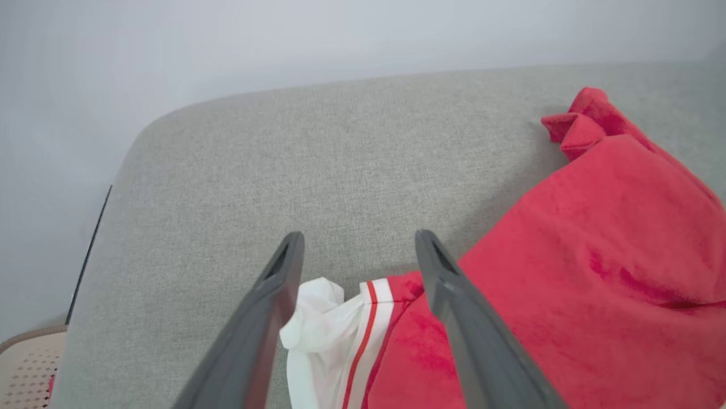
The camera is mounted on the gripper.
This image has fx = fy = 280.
The camera depth at pixel <329, 137> is 293 millimetres.
Relative to the camera, pixel <352, 188> sits at a depth of 255 millimetres.
From the lens, pixel <256, 148> is about 294 millimetres away.
The camera's distance to pixel <254, 82> comes out to 449 millimetres.
